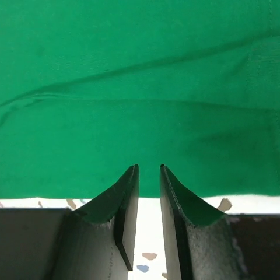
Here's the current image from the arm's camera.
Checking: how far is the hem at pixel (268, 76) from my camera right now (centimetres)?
13.4

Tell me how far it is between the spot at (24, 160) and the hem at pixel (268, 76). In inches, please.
10.5

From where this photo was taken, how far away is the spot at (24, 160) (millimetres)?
278

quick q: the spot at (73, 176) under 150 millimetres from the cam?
No.

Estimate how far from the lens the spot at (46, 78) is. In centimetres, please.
21.4

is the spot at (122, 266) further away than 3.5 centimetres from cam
Yes.

